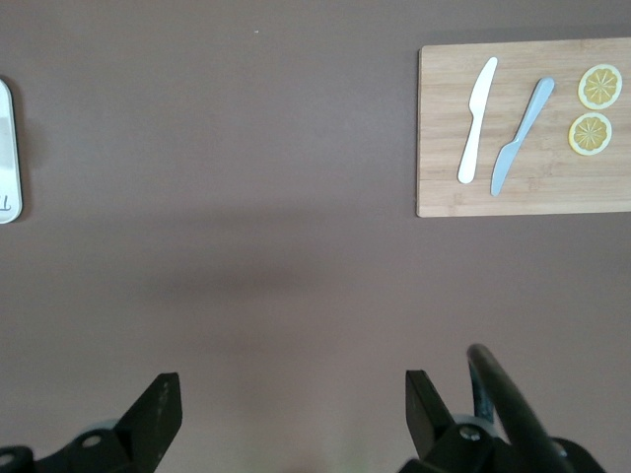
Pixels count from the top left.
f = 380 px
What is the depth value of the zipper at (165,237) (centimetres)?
This photo doesn't show any zipper.
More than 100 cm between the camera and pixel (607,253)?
No
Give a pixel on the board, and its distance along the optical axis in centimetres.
(444,129), 53.8 cm
